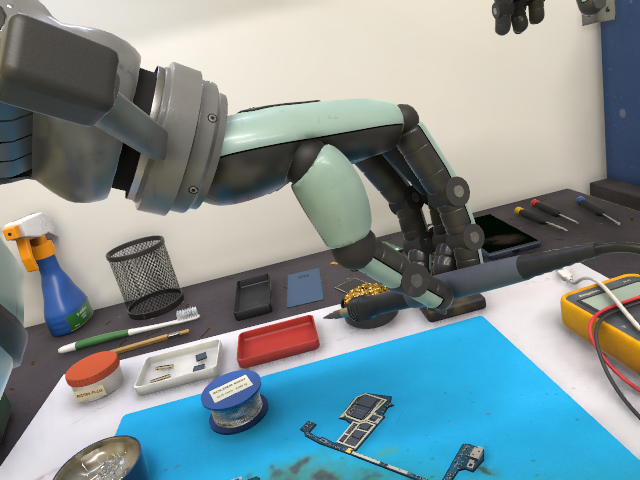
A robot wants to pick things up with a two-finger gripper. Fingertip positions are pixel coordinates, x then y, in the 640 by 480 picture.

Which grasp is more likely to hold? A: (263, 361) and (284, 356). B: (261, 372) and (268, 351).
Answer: B

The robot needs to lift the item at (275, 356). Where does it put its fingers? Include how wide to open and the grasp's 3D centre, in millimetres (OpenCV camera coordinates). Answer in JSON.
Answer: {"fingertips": [[247, 380], [267, 347]], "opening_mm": 58, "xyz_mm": [-62, 124, 493]}

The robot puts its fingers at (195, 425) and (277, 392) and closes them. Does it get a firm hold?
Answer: Yes

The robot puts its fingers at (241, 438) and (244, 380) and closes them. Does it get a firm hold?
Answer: Yes

